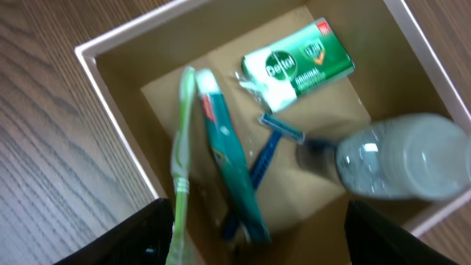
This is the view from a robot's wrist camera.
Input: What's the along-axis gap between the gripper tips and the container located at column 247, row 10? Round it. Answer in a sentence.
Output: Ignoring sideways offset, the container located at column 247, row 10 is ahead of the fingertips along the approach axis by 15cm.
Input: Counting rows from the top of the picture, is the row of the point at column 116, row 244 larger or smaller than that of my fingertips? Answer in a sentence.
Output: The row number is larger for the point at column 116, row 244.
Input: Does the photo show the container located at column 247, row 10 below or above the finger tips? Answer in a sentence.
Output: The container located at column 247, row 10 appears above the finger tips in the photo.
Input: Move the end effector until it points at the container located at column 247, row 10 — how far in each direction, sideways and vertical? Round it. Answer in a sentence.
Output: The alignment correction needed for the container located at column 247, row 10 in the tool frame is 1cm to the left and 6cm up.
